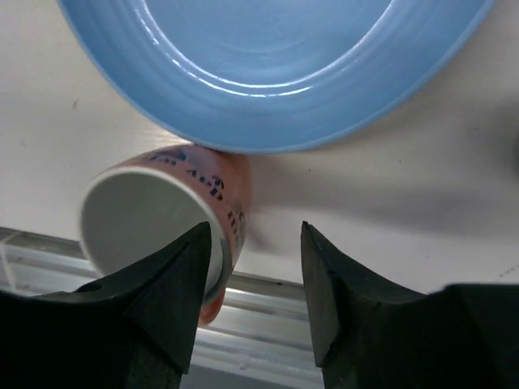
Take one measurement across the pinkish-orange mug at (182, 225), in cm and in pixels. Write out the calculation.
Real size ≈ 6.7 cm
Edge pixels: (86, 192), (242, 246)
Size in the image = √((242 - 86)² + (246 - 192)²) = 165 px
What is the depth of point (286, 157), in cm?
19.4
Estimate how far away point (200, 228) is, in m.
0.134
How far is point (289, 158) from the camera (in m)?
0.194
